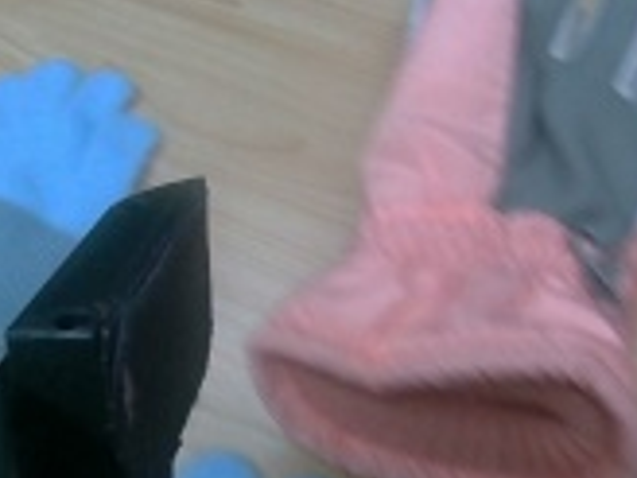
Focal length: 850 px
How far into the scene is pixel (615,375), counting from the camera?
7.1 inches from the camera.
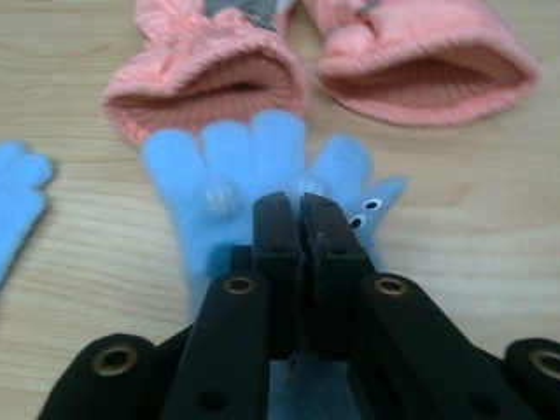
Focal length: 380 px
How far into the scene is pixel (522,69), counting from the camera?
7.1 inches from the camera.
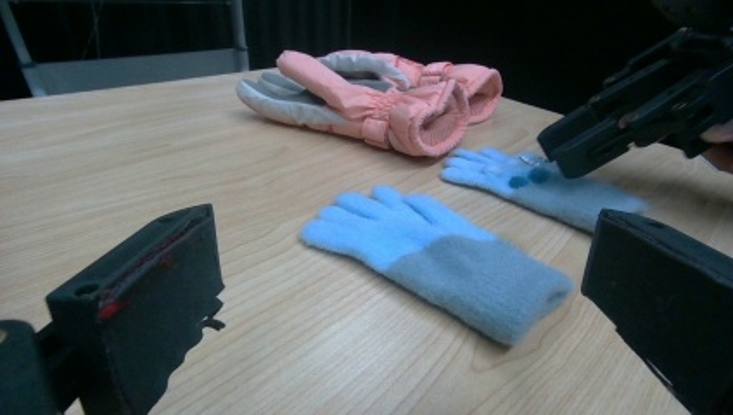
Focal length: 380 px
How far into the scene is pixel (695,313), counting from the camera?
2.5 inches from the camera.
